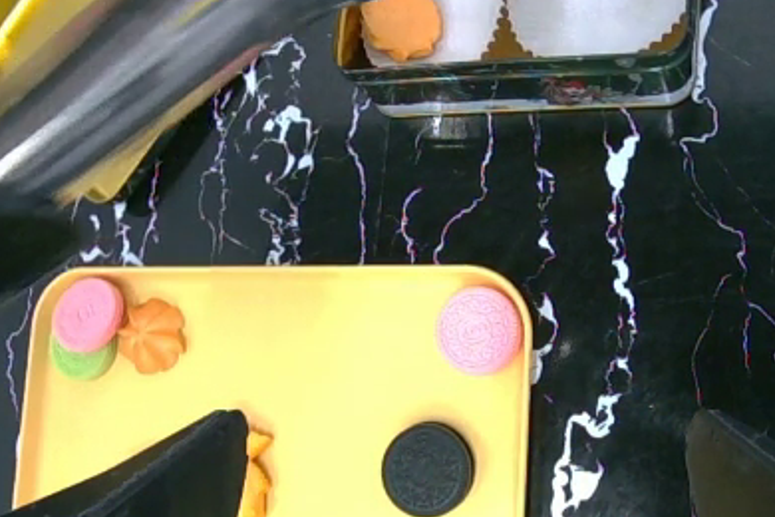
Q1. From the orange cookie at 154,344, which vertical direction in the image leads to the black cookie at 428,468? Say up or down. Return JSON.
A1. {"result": "down"}

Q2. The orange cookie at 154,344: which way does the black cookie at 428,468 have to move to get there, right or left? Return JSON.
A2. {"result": "left"}

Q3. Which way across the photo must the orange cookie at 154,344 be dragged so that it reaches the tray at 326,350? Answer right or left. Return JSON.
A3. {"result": "right"}

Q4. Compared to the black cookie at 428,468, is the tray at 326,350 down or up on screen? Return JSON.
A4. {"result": "up"}

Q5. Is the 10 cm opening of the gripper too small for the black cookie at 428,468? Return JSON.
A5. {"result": false}

